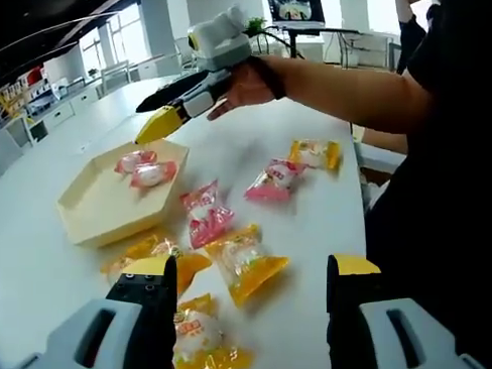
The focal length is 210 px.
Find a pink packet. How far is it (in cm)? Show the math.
Location: (275, 182)
Edges: (259, 173), (291, 190)
Size in the image = √((291 - 259)² + (190 - 173)²) = 36 px
Physical size ≈ 3.9 cm
Distance = focal length × physical size / size in the image = 210 × 3.9 / 36 = 22.8 cm
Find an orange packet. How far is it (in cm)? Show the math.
Location: (320, 154)
Edges: (290, 151), (340, 156)
Size in the image = √((340 - 290)² + (156 - 151)²) = 50 px
Physical size ≈ 6.4 cm
Distance = focal length × physical size / size in the image = 210 × 6.4 / 50 = 26.9 cm
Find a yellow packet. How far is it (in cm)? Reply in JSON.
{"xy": [246, 266], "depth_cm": 14.1}
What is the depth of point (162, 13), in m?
3.18
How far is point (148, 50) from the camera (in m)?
4.00
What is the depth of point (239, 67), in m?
0.26
